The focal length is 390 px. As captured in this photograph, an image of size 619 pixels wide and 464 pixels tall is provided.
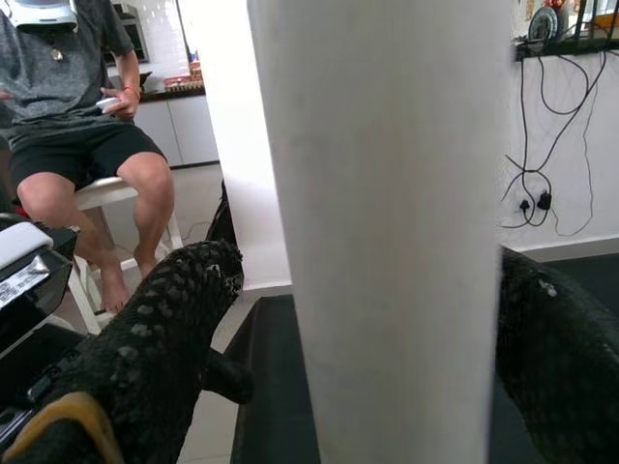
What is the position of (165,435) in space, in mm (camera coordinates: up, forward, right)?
(-35, 64, -24)

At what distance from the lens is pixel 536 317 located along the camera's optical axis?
7.1 cm

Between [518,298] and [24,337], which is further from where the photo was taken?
[24,337]

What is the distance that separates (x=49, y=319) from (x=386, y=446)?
0.190 meters

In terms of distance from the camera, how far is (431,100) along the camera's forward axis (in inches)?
1.55

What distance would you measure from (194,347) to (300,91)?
0.179 ft

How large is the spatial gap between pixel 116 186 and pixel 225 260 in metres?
1.262

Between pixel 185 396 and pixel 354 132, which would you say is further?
pixel 185 396

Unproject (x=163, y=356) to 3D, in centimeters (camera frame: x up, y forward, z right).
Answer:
(-2.2, 6.6, -2.5)

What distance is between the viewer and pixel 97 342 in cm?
6.3

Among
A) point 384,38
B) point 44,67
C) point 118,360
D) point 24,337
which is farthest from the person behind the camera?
point 44,67

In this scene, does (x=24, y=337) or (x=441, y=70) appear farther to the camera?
(x=24, y=337)

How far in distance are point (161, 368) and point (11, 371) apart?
6.03 inches

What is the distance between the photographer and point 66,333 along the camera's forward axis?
193 millimetres

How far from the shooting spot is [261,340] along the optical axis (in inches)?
14.43

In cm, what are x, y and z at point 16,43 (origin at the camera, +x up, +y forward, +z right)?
(54.9, 117.6, -89.7)

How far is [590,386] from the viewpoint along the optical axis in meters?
0.060

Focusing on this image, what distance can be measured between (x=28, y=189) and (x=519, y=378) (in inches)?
50.42

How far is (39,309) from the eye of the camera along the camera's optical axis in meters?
0.171

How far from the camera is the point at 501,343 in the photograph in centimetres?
7.9

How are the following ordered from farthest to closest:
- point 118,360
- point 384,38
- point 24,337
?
1. point 24,337
2. point 118,360
3. point 384,38

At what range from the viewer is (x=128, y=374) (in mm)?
61
